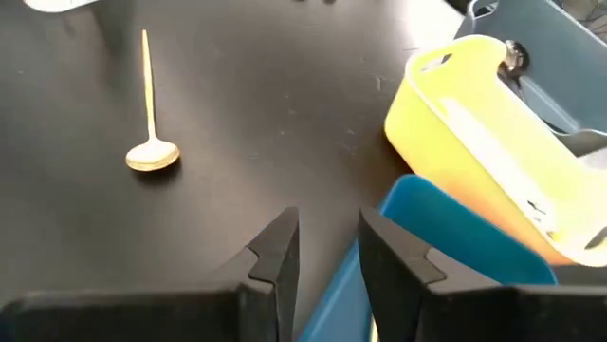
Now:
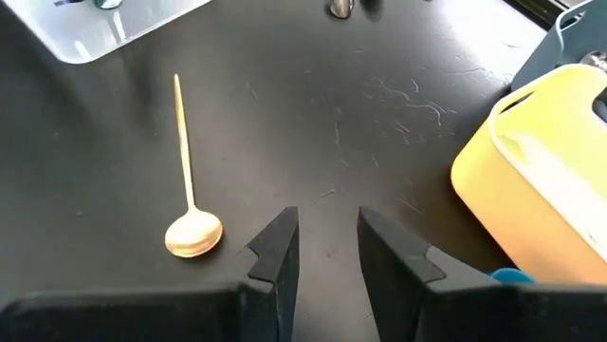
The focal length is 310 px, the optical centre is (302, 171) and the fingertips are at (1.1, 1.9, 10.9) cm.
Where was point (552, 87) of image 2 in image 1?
[462, 53]
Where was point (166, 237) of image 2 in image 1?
[127, 156]
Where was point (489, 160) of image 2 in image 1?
[415, 107]
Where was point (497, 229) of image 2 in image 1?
[425, 171]
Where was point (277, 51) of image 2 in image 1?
[240, 21]
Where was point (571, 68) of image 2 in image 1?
[474, 38]
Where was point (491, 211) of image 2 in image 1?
[420, 153]
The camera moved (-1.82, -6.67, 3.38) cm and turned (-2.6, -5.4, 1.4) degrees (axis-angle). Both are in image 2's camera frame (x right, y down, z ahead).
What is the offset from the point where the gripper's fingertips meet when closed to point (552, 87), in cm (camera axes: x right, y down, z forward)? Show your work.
In image 1: (462, 53)
Lens distortion: small
Corrected for the turn = (462, 53) rotated by (2.6, 5.4, -1.4) degrees = (501, 25)
Parallax in y = 25 − 87 = -62 px
Pixels from centre = 25 − 171 = -146 px
Depth = (focal length × move down − pixels from centre × move ahead) / parallax = (310 × (-6.67) − (-146) × 3.38) / (-62) = (-2067.7 − (-493.48)) / (-62) = -1574.22 / (-62) = 25.4 cm
Right of the camera ≈ 20.8 cm
Down from the camera ≈ -6.9 cm
From the fingertips = (right, down, depth) − fingertips = (20.8, -6.9, 25.4) − (1.1, 1.9, 10.9) = (19.7, -8.8, 14.5) cm
Between the fingers? no
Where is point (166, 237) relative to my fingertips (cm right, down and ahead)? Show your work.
In image 1: (127, 156)
Lens distortion: small
Corrected for the turn = (127, 156) rotated by (2.6, 5.4, -1.4) degrees = (163, 147)
Parallax in y = 147 − 237 = -90 px
Pixels from centre = 147 − 171 = -24 px
Depth = (focal length × move down − pixels from centre × move ahead) / parallax = (310 × (-6.67) − (-24) × 3.38) / (-90) = (-2067.7 − (-81.12)) / (-90) = -1986.58 / (-90) = 22.1 cm
Right of the camera = (x − centre x) × depth / focal length = (166 − 302) × 22.1 / 310 = -9.7 cm
Down from the camera = (y − centre y) × depth / focal length = (237 − 171) × 22.1 / 310 = 4.7 cm
From the fingertips = (right, down, depth) − fingertips = (-9.7, 4.7, 22.1) − (1.1, 1.9, 10.9) = (-10.8, 2.8, 11.2) cm
Between the fingers? no
